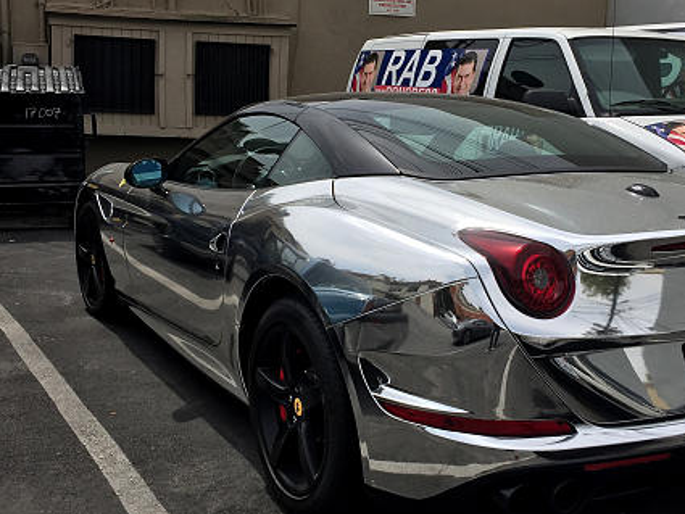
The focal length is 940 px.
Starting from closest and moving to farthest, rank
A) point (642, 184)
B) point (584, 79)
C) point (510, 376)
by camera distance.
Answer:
1. point (510, 376)
2. point (642, 184)
3. point (584, 79)

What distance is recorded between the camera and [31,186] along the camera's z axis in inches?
347

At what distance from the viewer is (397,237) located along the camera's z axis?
284 cm

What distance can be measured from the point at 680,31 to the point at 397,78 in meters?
2.68

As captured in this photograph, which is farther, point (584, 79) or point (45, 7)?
point (45, 7)

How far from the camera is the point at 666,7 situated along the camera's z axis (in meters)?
13.1

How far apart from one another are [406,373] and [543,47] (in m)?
4.74

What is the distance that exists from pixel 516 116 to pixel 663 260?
148 centimetres

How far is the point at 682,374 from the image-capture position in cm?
257

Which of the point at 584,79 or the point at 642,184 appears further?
the point at 584,79

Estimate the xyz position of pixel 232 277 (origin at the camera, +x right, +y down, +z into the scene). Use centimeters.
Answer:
(-41, 8, 359)

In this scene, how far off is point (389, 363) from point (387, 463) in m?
0.29

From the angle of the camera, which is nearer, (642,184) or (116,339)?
(642,184)

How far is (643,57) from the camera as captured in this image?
6796mm

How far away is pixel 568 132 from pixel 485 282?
1502mm

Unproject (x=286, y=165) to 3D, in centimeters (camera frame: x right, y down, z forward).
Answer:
(-22, -36, 368)

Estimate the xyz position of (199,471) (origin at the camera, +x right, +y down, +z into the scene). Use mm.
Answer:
(-545, 815, 3642)

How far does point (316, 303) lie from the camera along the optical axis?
297 centimetres

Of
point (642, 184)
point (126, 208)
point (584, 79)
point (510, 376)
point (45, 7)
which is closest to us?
point (510, 376)

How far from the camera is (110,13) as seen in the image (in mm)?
11752

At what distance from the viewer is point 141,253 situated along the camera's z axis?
467 cm

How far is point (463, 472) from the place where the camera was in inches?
101

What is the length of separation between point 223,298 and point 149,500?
2.59ft
